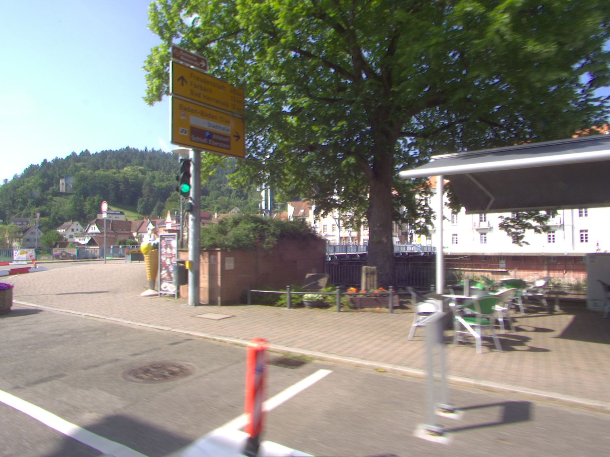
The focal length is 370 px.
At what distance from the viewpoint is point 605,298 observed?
29.7ft

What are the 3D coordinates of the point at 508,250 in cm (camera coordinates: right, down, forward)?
(3022, 312, 5597)

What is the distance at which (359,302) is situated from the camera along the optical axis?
9088mm

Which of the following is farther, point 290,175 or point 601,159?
point 290,175

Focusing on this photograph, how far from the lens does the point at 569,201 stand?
9.20m

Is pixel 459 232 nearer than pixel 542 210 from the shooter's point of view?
No

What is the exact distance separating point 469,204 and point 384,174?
8.05 ft

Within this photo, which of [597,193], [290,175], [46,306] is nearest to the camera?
[597,193]

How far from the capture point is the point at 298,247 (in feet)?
37.6

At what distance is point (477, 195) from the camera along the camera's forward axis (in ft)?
31.1

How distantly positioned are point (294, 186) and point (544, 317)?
9009 millimetres

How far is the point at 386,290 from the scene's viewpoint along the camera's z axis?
31.7 ft

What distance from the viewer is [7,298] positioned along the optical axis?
26.7ft

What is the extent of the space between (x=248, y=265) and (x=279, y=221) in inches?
78.9

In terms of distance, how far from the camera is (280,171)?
12.1m

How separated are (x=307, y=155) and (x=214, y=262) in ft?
14.9

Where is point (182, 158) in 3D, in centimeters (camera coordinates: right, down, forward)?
(-298, -163, 910)

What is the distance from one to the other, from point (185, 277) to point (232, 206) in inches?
102

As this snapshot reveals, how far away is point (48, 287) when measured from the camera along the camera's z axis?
38.8 ft

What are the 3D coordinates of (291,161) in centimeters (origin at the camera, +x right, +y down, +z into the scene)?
(-45, -222, 1285)

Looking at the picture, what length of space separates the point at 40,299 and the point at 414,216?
11183 mm

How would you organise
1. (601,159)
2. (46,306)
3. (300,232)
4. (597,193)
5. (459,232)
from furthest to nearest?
(459,232), (300,232), (46,306), (597,193), (601,159)

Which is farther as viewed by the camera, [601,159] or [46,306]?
[46,306]
